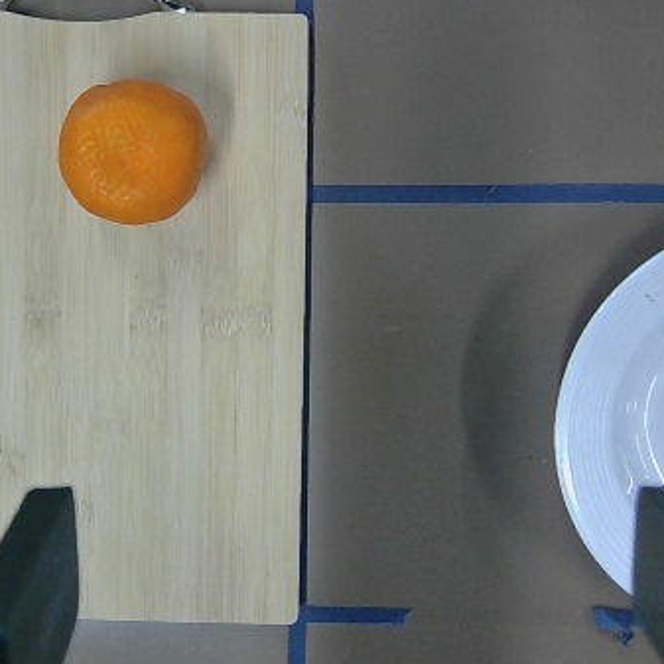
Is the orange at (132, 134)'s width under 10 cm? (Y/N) Y
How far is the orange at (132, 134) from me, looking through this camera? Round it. I'd say 41 cm.
